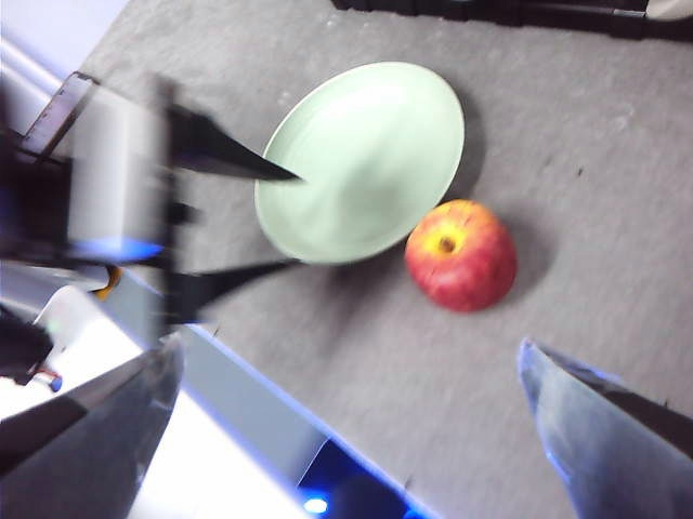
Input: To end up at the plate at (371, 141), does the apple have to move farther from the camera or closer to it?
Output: farther
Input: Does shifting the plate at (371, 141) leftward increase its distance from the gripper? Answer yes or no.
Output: no
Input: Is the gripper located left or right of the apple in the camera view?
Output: left
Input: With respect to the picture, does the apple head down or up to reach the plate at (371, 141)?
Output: up
